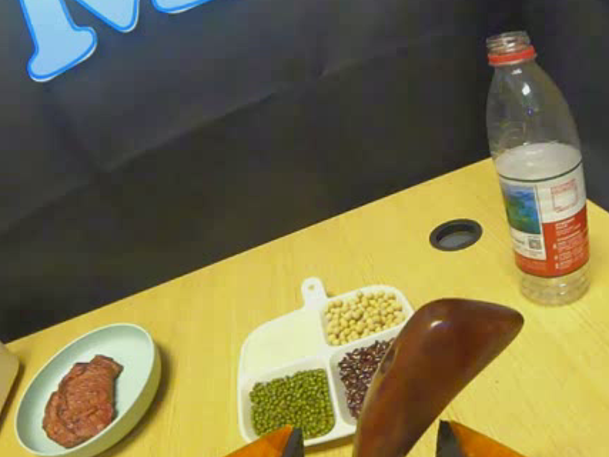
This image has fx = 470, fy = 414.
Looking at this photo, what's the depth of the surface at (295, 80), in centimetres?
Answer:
Approximately 57.6 centimetres.
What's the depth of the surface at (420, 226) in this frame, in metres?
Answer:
Roughly 0.503 metres from the viewpoint.
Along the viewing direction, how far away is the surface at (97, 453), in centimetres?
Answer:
35.0 centimetres.
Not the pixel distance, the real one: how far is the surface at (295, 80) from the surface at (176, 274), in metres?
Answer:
About 0.368 metres apart.
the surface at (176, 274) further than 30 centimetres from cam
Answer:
yes
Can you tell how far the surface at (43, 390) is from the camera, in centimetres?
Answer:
It's 45.2 centimetres away.
